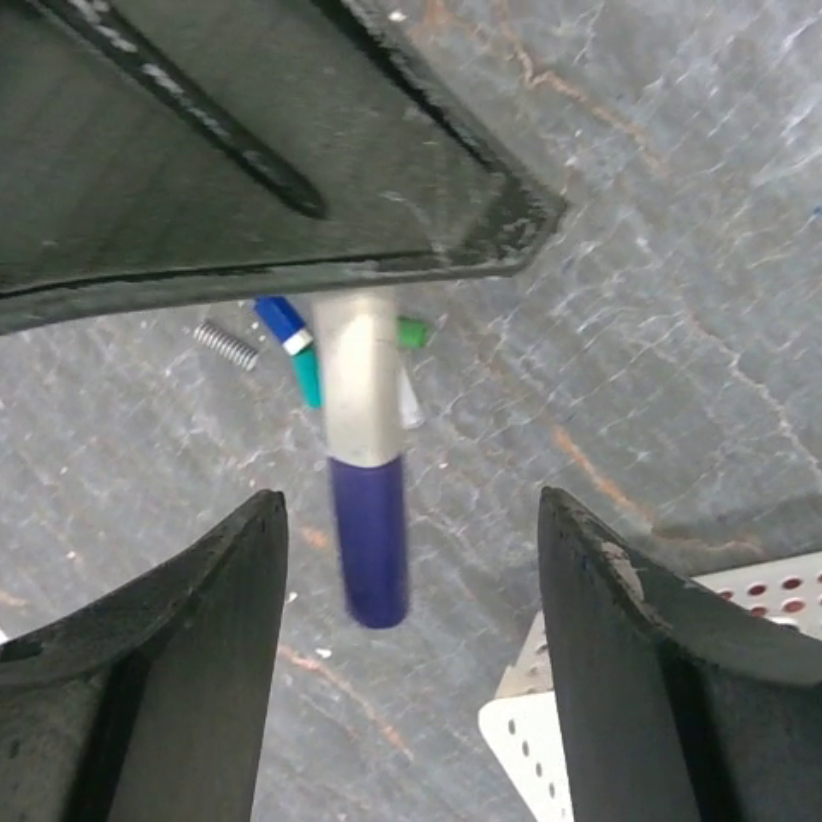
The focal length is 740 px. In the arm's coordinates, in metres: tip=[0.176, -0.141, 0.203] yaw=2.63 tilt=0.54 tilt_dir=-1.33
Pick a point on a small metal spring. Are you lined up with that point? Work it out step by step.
Small metal spring: at (209, 334)
Where the gripper would land: (411, 505)
Error right in the picture ≈ -0.194 m
Error up in the picture ≈ -0.062 m, ignoring height (the point only appears above the landing spot because of the viewpoint)
Picture right, in the arm's axes = (cos(yaw), sin(yaw)) = (cos(2.63), sin(2.63)) = (-0.872, 0.490)
Picture up, in the arm's axes = (-sin(yaw), cos(yaw)) = (-0.490, -0.872)
Move = error right * picture right + error up * picture up = -0.194 * (-0.872, 0.490) + (-0.062) * (-0.490, -0.872) = (0.200, -0.041) m
Goal = tip + move = (0.176, -0.141) + (0.200, -0.041) = (0.376, -0.182) m
Length of the move = sqrt(0.200^2 + (-0.041)^2) = 0.204 m
Lined up (within 0.02 m)? 0.204 >= 0.02, so no
